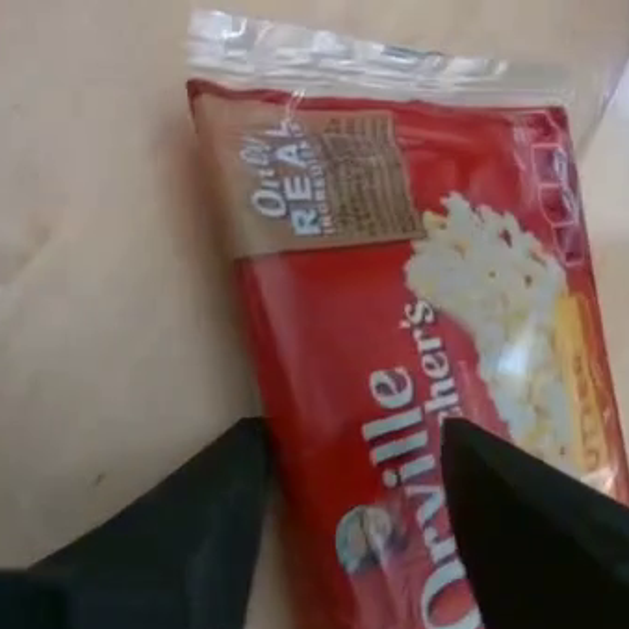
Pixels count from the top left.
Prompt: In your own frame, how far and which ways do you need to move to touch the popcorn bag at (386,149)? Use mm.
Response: 4 millimetres to the right; 50 millimetres up; 15 millimetres forward

